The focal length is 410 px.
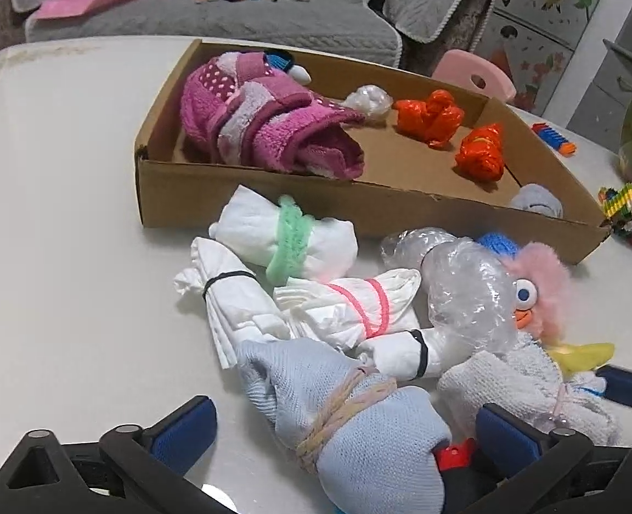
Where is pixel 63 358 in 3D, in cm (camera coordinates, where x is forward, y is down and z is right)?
(15.4, 4.1, -11.4)

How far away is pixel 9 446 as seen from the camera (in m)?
0.119

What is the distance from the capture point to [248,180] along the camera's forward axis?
0.196 meters

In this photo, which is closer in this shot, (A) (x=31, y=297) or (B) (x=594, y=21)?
(A) (x=31, y=297)

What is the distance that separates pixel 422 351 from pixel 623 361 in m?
0.182

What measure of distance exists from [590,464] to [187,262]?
0.195 m

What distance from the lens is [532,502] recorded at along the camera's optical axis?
0.054 metres

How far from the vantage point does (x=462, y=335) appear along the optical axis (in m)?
0.166

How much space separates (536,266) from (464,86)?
826 millimetres

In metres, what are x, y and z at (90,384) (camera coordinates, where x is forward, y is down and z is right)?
(0.149, 0.050, -0.097)

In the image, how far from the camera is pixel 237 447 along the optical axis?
0.145 meters

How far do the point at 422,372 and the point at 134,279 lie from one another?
0.145 meters

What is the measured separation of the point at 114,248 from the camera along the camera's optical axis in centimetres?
20.5

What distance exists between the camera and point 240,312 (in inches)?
6.27

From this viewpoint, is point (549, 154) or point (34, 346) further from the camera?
point (549, 154)

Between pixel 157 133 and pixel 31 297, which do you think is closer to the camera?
pixel 31 297

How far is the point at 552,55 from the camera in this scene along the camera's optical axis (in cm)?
123.4

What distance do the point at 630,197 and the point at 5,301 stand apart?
1.658 ft

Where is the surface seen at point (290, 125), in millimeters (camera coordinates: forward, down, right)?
(182, -60, -12)

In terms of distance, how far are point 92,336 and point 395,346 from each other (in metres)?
0.136

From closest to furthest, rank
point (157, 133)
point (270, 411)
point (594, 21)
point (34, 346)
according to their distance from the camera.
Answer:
1. point (270, 411)
2. point (34, 346)
3. point (157, 133)
4. point (594, 21)

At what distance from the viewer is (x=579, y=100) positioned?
1.213 m

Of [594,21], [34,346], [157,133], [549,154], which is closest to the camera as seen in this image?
[34,346]
